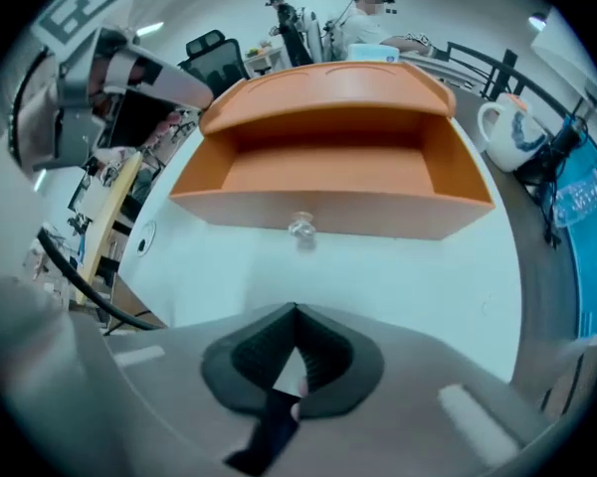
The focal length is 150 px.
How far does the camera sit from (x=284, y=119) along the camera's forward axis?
0.511 feet

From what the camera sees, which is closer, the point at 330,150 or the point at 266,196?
the point at 266,196

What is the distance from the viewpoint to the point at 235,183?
6.95 inches

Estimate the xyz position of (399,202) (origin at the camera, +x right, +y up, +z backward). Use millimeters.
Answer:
(57, 21, -75)

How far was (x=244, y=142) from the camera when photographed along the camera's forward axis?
0.646ft

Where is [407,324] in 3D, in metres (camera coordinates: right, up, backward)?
(0.079, -0.063, -0.087)

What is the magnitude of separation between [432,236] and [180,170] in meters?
0.394

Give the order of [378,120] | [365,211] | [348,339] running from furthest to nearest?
[378,120] → [365,211] → [348,339]

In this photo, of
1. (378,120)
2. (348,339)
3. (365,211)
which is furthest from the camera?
(378,120)

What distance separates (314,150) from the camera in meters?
0.163

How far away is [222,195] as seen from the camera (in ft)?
0.361

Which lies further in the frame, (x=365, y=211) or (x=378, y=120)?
(x=378, y=120)

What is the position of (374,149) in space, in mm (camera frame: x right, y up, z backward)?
(86, 101, -144)

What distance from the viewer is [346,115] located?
0.139 meters

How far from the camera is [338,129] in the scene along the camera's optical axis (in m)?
0.159

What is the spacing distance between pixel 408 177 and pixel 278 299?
0.555 feet

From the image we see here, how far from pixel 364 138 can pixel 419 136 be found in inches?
2.68

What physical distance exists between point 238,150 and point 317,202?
0.594ft

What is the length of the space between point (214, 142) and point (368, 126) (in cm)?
19.0

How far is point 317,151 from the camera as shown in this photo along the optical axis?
16.1cm

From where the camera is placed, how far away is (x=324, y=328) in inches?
2.95

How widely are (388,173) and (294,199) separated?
10.3 centimetres
